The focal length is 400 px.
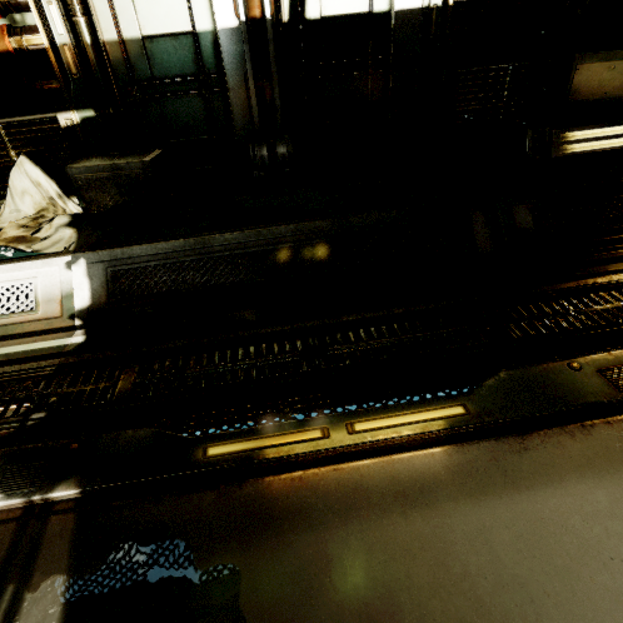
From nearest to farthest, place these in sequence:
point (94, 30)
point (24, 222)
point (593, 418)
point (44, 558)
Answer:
point (44, 558)
point (593, 418)
point (24, 222)
point (94, 30)

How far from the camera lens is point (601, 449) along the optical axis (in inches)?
76.2

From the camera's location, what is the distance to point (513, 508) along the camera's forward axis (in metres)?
1.72

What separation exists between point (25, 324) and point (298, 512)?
106 inches

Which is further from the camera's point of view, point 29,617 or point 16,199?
point 16,199

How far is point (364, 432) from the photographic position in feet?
6.73

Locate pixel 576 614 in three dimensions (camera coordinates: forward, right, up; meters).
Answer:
(1.39, 0.92, -1.07)

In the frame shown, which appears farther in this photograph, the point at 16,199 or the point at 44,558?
the point at 16,199

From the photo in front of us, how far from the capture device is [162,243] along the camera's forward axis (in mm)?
3284

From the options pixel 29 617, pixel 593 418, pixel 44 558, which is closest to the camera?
pixel 29 617

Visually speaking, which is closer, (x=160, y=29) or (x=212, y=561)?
(x=212, y=561)

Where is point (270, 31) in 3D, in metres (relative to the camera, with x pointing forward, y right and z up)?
(3.99, -0.41, 2.70)

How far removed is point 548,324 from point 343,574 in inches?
82.5

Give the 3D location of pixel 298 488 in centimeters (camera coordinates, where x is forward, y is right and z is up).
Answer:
(186, -7, -84)

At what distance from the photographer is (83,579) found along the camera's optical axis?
1.57m

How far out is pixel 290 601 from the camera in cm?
147

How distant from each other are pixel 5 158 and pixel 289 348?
410cm

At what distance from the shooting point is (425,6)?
4267 millimetres

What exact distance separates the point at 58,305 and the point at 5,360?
542 mm

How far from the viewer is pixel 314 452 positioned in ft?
6.46

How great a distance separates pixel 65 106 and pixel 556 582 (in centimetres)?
541

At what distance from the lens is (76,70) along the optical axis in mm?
4044

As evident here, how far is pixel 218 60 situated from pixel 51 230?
7.91 ft
